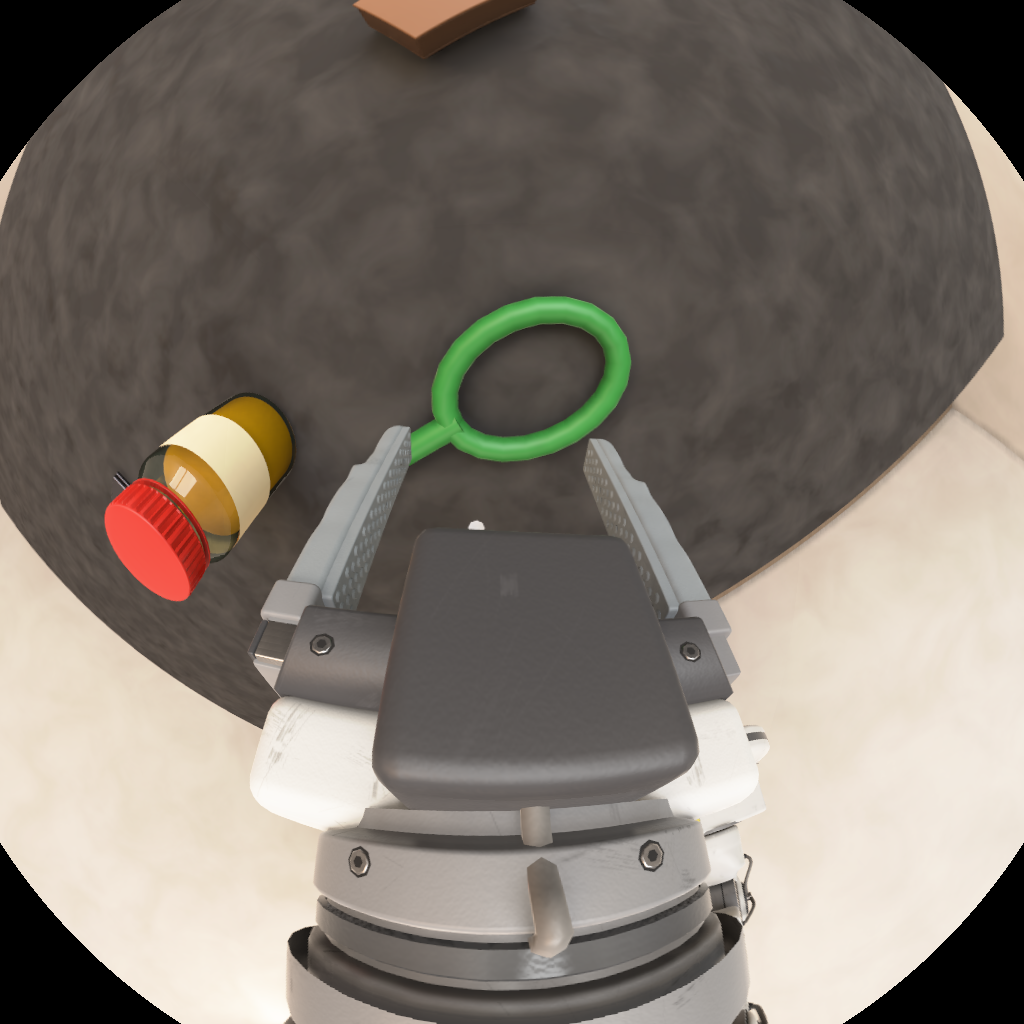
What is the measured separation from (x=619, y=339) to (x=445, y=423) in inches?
4.40

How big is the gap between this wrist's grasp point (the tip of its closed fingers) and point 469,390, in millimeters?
70

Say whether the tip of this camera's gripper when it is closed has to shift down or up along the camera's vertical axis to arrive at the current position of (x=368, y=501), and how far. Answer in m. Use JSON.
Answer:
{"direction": "down", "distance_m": 0.026}

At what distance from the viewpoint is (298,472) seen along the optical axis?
242 millimetres

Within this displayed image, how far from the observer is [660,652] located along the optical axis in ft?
0.12

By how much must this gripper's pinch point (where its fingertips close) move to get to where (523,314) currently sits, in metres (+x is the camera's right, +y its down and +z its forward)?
(0.012, -0.075, 0.009)

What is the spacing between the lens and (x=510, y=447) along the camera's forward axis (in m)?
0.22

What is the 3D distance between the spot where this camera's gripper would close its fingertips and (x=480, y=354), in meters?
0.07

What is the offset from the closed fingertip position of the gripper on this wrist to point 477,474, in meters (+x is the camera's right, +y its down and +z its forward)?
(-0.018, 0.004, 0.085)

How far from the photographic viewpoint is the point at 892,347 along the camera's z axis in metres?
0.18

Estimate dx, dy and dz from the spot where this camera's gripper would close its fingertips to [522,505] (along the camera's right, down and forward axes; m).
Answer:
(0.013, 0.025, 0.102)

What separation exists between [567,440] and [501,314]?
0.280 feet

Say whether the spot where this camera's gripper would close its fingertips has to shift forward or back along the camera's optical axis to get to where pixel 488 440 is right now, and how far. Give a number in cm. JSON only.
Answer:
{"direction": "forward", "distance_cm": 5.6}

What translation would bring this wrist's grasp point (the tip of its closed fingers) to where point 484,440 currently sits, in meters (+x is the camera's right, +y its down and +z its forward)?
(-0.011, -0.014, 0.055)

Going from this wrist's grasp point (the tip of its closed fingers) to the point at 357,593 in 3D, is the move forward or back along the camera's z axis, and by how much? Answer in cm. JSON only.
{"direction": "back", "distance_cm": 7.0}

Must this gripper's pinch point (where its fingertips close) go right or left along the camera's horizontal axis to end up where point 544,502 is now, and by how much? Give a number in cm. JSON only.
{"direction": "right", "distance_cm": 2.9}

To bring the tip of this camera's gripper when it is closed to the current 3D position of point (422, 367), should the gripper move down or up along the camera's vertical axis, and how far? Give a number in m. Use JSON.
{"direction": "up", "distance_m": 0.058}

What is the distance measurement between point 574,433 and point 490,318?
85 millimetres

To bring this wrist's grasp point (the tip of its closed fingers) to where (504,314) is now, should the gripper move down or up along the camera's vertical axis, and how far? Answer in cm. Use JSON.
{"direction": "up", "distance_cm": 7.5}

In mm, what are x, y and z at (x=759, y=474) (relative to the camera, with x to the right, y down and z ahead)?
(207, -31, 258)
